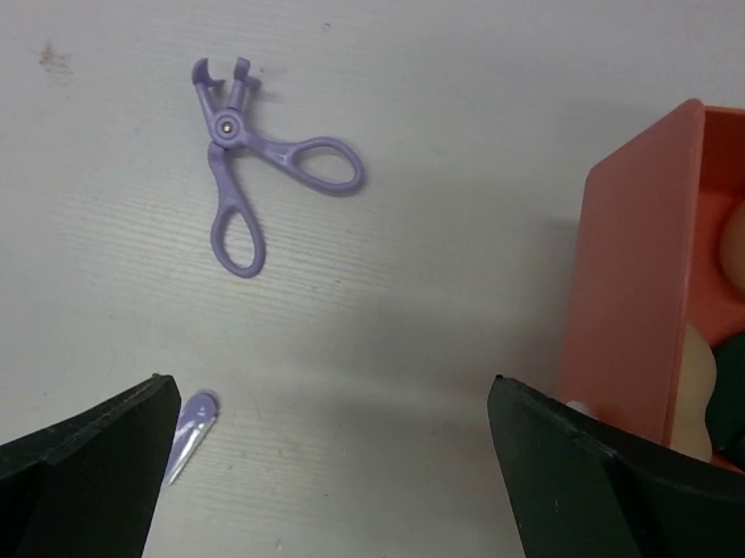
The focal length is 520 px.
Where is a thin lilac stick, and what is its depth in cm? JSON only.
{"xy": [189, 438], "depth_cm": 26.2}
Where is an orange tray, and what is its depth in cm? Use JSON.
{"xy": [626, 332], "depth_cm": 14.6}
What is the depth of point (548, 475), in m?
0.106
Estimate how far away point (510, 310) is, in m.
0.259
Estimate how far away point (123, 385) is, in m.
0.264
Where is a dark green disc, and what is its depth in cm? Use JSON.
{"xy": [739, 397], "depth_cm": 17.5}
